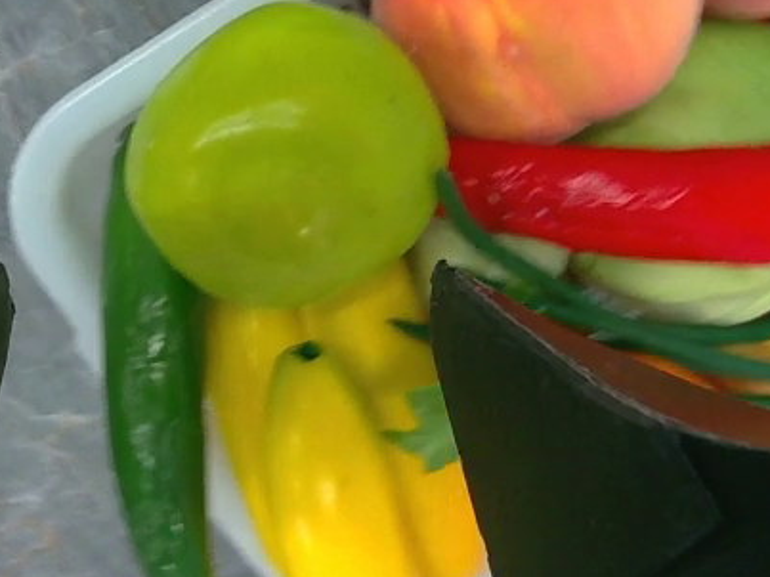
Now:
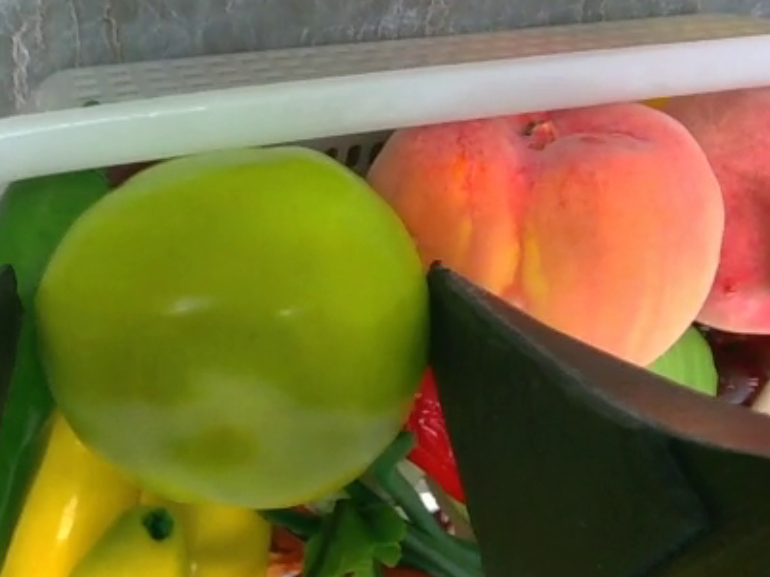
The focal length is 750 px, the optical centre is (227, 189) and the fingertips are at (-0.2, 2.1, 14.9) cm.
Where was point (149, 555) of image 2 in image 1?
[308, 373]
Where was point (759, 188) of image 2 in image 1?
out of view
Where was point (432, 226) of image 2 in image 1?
[417, 24]
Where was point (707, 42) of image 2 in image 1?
out of view
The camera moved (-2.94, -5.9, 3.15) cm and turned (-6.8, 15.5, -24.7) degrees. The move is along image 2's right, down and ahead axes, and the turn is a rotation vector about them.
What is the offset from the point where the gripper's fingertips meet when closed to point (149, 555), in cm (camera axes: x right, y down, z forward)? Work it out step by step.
Match in image 1: (308, 373)
Lens distortion: small
Without the rotation = (308, 373) rotated by (6.8, -15.5, 24.7) degrees = (44, 259)
Shift in y = 259 − 555 = -296 px
Pixels from centre = 259 − 189 = 70 px
Depth = (focal length × move down − pixels from centre × move ahead) ÷ shift = (750 × (-5.9) − 70 × 3.15) ÷ (-296) = (-4425 − 220.5) ÷ (-296) = -4645.5 ÷ (-296) = 15.7 cm
Right of the camera = (x − centre x) × depth ÷ focal length = (149 − 227) × 15.7 ÷ 750 = -1.6 cm
Down from the camera = (y − centre y) × depth ÷ focal length = (555 − 189) × 15.7 ÷ 750 = 7.7 cm
Offset = (right, down, depth) − fingertips = (-1.6, 7.7, 15.7) − (-0.2, 2.1, 14.9) = (-1.4, 5.6, 0.8) cm
Would closing now pinch that exact spot? no
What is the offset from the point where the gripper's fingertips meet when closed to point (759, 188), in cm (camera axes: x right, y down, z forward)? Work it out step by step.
Match in image 1: out of view, so can't triangulate
Estimated depth ≈ 17.9 cm
Right of the camera ≈ 12.9 cm
Down from the camera ≈ 0.0 cm
Offset = (right, down, depth) − fingertips = (12.9, 0.0, 17.9) − (-0.2, 2.1, 14.9) = (13.1, -2.1, 3.0) cm
Would closing now pinch that exact spot? no
